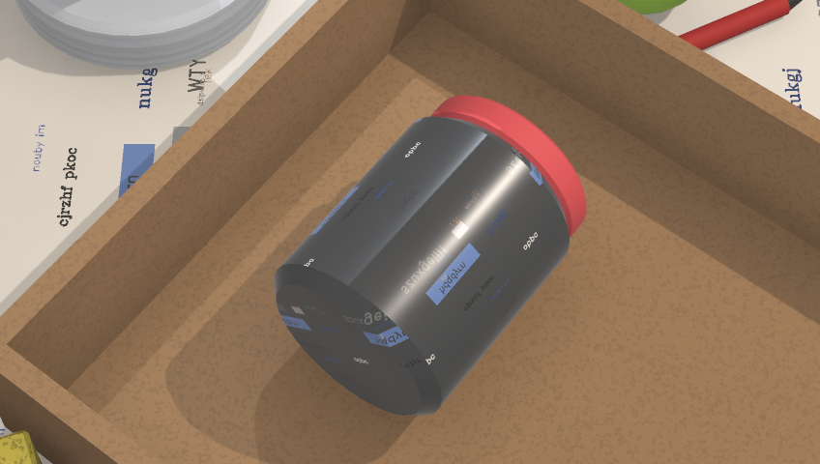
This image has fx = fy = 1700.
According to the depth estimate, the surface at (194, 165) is 28 inches from the camera.
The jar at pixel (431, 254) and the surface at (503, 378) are 4 inches apart.
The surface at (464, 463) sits 28 inches from the camera.
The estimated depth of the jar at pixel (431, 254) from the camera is 27 inches.
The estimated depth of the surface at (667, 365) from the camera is 29 inches.
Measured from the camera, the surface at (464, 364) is 27 inches away.
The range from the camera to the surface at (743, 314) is 30 inches.
